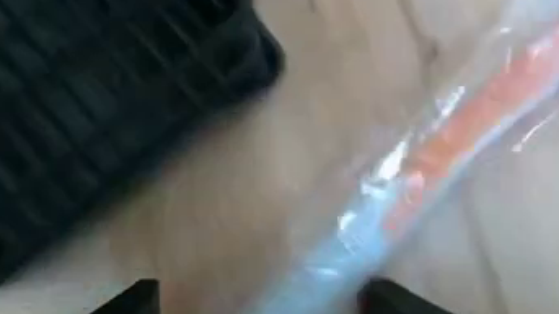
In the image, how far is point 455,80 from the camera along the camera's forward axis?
0.120 metres

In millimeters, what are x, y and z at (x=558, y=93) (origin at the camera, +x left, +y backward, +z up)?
(-57, -119, 13)

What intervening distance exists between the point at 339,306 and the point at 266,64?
5.3 centimetres

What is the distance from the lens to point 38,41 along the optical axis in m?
0.107

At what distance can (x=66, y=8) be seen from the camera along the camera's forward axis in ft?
0.356

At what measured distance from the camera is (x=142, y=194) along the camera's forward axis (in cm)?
11.5

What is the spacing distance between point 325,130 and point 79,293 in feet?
0.212

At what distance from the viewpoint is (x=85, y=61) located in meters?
0.106

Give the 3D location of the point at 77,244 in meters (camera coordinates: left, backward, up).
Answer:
(0.045, -0.112, -0.019)

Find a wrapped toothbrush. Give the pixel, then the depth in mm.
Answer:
[434,184], 115 mm

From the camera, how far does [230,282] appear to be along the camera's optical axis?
0.363 feet

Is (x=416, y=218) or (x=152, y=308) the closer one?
(x=152, y=308)

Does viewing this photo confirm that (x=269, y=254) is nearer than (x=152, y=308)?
No

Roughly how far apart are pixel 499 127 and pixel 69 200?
0.295ft

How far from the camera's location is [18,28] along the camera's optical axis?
108mm

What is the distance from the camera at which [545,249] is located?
112mm

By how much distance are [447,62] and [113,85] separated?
71mm
